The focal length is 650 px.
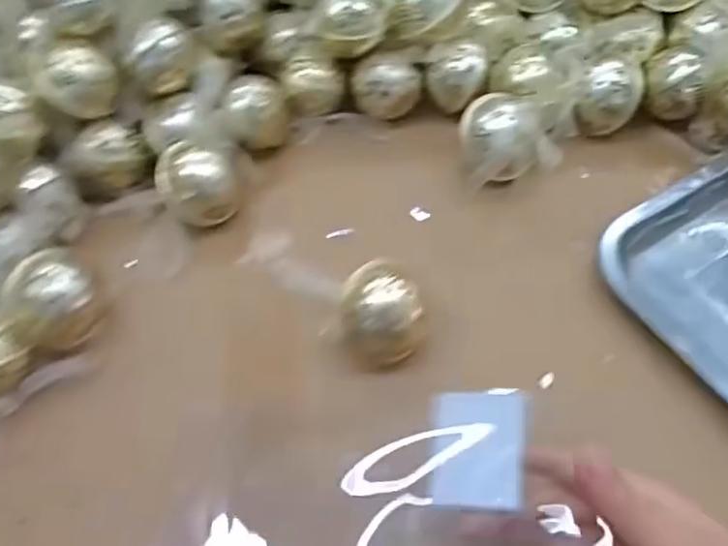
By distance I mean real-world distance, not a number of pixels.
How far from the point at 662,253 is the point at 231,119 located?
317 millimetres

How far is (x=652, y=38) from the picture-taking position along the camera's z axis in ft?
1.637

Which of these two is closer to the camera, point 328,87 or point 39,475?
point 39,475

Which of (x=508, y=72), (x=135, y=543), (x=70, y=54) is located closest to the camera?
(x=135, y=543)

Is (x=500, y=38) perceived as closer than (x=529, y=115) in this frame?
No

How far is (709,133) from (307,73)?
0.300m

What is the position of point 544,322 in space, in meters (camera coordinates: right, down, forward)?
(0.117, 0.032, 0.421)

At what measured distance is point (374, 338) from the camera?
38.2 centimetres

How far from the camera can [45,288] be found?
390mm

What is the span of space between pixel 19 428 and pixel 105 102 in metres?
0.230

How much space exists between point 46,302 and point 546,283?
317mm

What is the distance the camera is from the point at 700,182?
45.0cm

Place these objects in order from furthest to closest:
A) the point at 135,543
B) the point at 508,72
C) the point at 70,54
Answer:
the point at 508,72 → the point at 70,54 → the point at 135,543

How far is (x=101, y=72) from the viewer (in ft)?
1.474

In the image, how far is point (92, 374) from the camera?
1.371ft

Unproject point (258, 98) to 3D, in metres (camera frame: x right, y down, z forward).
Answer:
(-0.079, -0.131, 0.485)

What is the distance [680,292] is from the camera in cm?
42.0

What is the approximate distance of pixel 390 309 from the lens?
378mm

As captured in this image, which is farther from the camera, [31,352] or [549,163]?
[549,163]

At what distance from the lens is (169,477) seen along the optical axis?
41.2 cm

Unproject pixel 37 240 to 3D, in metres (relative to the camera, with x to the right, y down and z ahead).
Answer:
(-0.219, -0.022, 0.431)

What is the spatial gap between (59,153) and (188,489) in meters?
0.256

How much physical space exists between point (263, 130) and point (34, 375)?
233 mm
